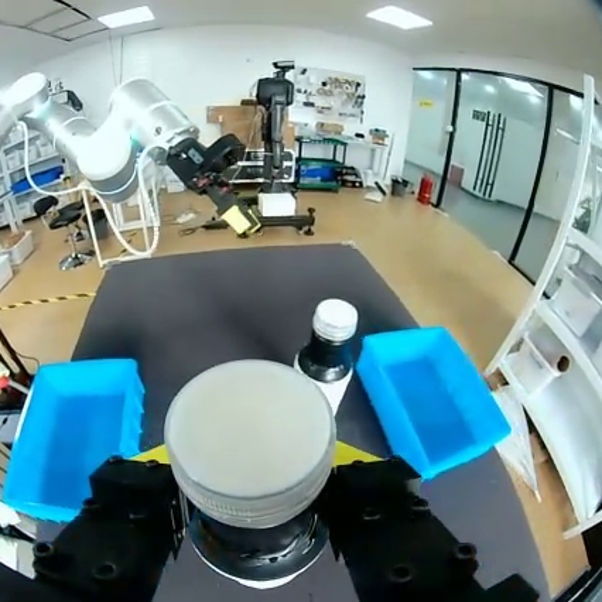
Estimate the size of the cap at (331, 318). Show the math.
Physical size ≈ 4.0 cm
Edge pixels: (314, 314), (356, 325)
Size in the image = √((356 − 314)² + (325 − 314)²) = 43 px
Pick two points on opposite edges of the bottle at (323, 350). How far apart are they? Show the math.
Physical size ≈ 5.0 cm
Edge pixels: (307, 344), (352, 363)
Size in the image = √((352 − 307)² + (363 − 344)²) = 49 px
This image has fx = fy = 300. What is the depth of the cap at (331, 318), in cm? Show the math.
Depth = focal length × physical size ÷ size in the image = 300 × 4.0 ÷ 43 = 27.9 cm
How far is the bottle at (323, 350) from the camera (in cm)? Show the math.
Depth = focal length × physical size ÷ size in the image = 300 × 5.0 ÷ 49 = 30.6 cm
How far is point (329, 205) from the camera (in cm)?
322.1
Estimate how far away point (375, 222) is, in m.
2.927
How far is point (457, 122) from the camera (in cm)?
276.3
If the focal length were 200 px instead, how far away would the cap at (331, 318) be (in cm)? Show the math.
Depth = focal length × physical size ÷ size in the image = 200 × 4.0 ÷ 43 = 18.6 cm
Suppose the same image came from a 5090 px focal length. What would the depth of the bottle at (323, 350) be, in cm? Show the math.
Depth = focal length × physical size ÷ size in the image = 5090 × 5.0 ÷ 49 = 519.4 cm
